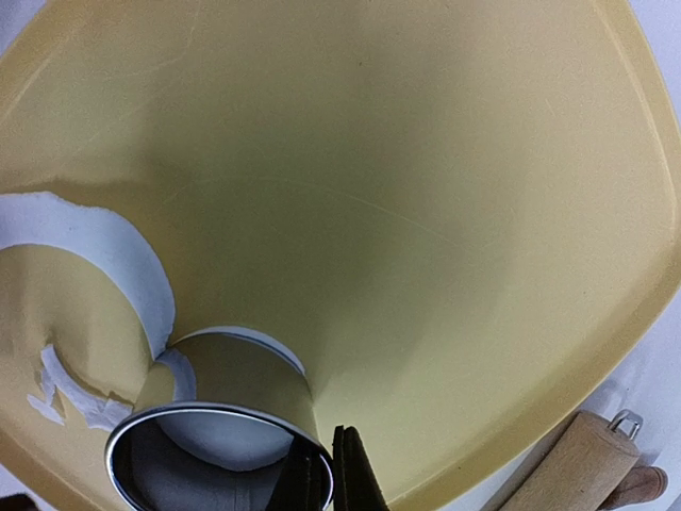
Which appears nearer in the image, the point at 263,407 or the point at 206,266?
the point at 263,407

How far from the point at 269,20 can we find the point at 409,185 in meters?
0.059

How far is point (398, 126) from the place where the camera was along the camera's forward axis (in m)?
0.094

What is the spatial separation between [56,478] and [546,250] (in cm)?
22.2

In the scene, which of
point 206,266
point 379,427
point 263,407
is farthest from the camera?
point 379,427

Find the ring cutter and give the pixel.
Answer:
[246,373]

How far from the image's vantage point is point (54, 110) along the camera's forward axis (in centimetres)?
7.8

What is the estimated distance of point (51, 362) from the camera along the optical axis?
9.8cm

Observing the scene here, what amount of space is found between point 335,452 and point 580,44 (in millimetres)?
148

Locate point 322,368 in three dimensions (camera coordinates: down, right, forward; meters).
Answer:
(0.035, -0.003, 0.111)

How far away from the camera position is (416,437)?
12.5 centimetres

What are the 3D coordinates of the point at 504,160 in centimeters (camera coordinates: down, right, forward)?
(-2.9, 5.2, 10.1)

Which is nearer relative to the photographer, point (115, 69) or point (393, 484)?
point (115, 69)

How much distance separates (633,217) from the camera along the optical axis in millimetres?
114

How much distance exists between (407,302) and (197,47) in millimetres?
94

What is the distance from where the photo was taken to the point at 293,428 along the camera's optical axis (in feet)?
0.247

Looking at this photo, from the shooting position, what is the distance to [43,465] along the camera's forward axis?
0.108m

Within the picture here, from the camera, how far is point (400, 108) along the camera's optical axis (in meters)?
0.093

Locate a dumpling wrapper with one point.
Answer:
(218, 439)
